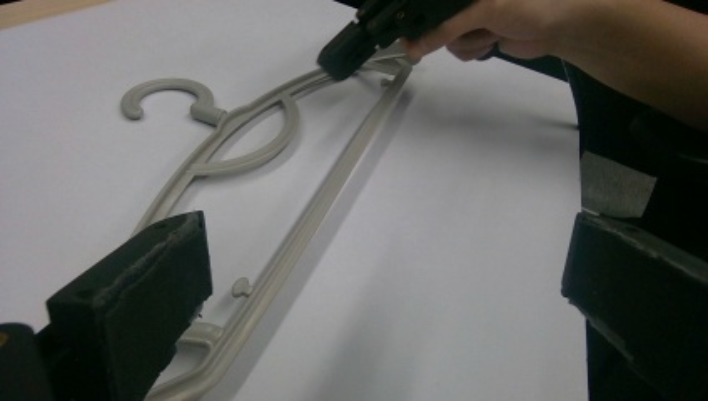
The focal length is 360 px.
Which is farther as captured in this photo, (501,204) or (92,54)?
(92,54)

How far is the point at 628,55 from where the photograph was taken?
0.272 metres

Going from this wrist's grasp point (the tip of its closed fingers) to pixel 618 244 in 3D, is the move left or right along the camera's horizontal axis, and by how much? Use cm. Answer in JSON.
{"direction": "right", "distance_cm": 4.7}

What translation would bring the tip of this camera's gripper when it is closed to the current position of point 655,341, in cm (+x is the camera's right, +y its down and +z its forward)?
(4.8, 2.0, -4.4)

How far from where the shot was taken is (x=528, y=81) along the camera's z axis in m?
0.436

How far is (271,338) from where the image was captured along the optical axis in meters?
0.183

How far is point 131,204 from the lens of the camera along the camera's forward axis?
224mm

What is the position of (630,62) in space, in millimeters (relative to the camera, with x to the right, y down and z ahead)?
(212, -106, 275)

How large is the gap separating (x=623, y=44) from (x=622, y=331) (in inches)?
10.98

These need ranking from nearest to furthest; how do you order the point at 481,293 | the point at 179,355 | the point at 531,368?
the point at 179,355 → the point at 531,368 → the point at 481,293

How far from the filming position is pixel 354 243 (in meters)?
0.234

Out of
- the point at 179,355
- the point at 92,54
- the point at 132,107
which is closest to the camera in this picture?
the point at 179,355

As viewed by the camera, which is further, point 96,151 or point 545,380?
point 96,151

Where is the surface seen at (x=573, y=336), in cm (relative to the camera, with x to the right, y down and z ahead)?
(13.0, 8.1, 21.4)

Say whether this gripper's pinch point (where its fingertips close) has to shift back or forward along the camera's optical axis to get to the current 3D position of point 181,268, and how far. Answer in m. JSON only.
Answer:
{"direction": "back", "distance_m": 0.036}

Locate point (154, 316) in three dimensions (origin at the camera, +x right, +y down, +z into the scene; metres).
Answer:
(-0.038, 0.022, 0.069)

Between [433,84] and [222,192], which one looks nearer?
[222,192]

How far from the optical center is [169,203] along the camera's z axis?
0.228m

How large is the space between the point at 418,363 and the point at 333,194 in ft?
0.405

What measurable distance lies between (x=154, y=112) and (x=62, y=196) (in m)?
0.097

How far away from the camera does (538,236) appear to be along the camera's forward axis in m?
0.265

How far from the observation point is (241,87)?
0.332 meters

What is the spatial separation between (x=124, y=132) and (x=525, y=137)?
0.346 meters

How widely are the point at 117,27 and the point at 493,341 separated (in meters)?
0.439

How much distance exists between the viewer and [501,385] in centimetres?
18.7

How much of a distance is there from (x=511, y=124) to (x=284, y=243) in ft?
0.872

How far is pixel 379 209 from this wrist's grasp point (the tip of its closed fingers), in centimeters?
14.5
